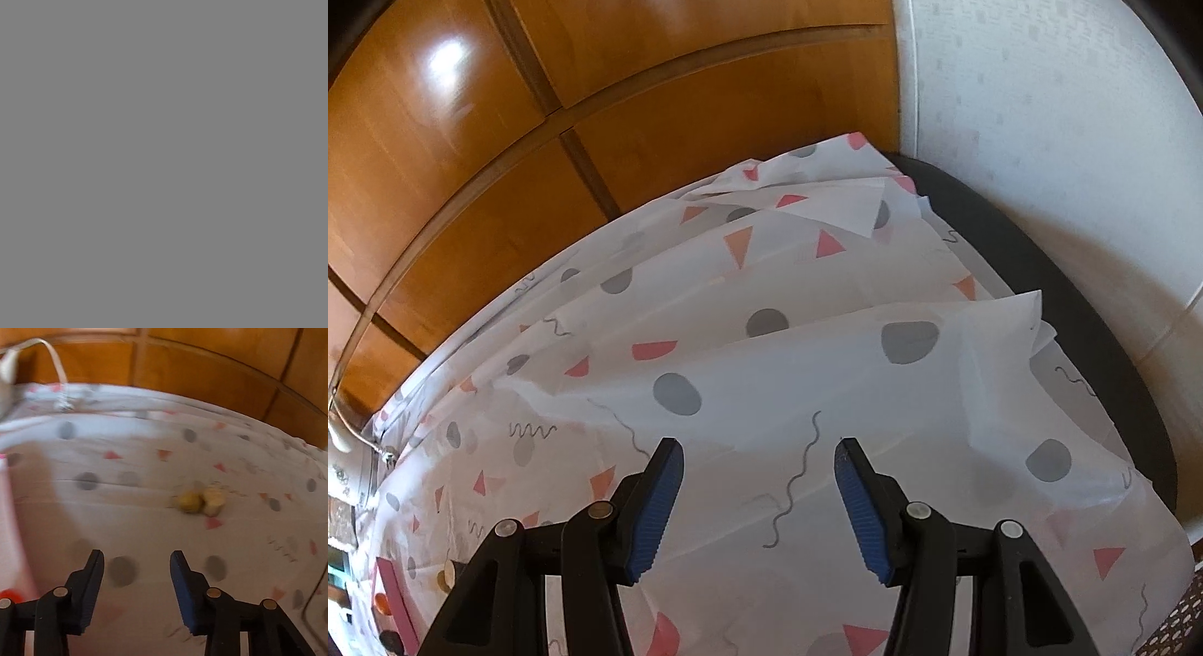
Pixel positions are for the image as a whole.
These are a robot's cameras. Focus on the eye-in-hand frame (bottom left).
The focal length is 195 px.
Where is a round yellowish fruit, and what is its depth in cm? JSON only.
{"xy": [188, 502], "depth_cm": 22.9}
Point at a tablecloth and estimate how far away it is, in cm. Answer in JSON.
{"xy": [248, 537], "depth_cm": 23.2}
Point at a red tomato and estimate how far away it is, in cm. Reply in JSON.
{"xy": [9, 594], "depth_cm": 12.7}
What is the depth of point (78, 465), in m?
0.260
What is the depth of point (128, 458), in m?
0.285
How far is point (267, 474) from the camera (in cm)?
33.3
